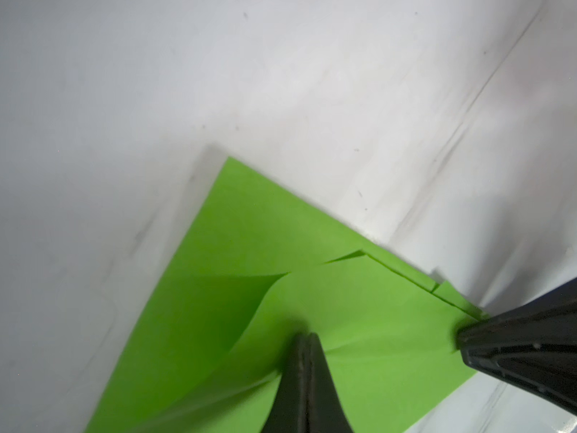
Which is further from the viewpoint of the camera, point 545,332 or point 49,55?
point 545,332

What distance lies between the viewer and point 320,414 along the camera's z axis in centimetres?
6.0

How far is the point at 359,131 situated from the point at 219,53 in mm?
50

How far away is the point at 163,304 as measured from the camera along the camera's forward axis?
8.0 cm

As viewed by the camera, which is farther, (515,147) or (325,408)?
(515,147)

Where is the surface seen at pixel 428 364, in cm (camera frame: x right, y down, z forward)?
(7.3, 7.2, 12.2)

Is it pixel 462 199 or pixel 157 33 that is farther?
pixel 462 199

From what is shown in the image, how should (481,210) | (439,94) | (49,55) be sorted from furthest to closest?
(481,210) > (439,94) > (49,55)

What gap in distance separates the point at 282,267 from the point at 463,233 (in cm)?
9.1

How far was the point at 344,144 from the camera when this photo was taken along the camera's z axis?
85mm

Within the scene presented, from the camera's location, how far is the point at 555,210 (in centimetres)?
13.3

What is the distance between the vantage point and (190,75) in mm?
69

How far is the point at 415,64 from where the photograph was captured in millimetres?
87

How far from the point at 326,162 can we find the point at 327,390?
0.065m

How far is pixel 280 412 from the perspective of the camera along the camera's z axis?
0.062 m

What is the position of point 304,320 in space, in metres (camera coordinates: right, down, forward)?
(0.007, 0.038, 0.095)

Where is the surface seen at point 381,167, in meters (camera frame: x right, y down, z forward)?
(0.037, -0.018, 0.091)

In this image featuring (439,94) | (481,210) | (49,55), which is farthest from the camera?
(481,210)

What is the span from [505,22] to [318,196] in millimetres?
110

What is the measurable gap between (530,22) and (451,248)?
0.102 meters

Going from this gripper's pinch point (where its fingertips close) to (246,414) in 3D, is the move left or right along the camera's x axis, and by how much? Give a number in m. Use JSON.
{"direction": "left", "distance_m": 0.022}

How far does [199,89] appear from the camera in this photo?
7.0 centimetres

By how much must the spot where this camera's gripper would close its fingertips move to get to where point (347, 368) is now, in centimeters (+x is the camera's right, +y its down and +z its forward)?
(2.0, 1.4, 1.3)

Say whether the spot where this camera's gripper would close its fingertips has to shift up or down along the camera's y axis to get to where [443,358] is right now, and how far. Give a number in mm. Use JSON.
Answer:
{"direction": "down", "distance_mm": 22}

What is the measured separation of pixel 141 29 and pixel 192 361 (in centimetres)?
9.4

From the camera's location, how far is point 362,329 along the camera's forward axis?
104 mm

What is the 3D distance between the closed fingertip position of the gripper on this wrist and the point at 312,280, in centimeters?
2.7
